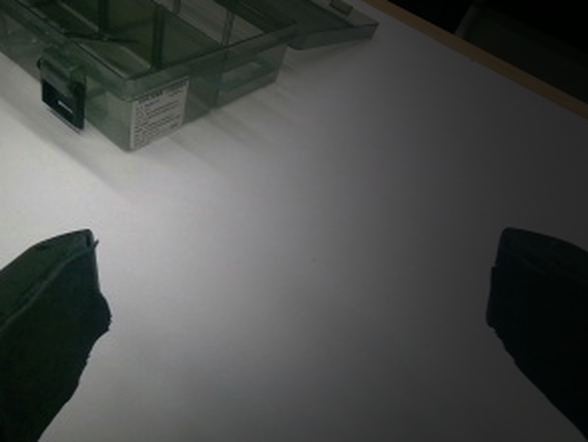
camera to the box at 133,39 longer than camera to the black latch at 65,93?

Yes.

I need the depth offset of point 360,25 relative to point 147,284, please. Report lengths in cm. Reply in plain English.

Point 360,25 is 21.6 cm farther back.

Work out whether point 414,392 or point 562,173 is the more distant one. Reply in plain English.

It would be point 562,173.

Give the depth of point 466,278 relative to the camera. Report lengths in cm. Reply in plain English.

Point 466,278 sits about 22.2 cm away.

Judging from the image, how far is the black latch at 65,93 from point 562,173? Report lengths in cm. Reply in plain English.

roughly 32.2 cm

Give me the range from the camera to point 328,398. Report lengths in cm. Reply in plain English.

15.9 cm from the camera.

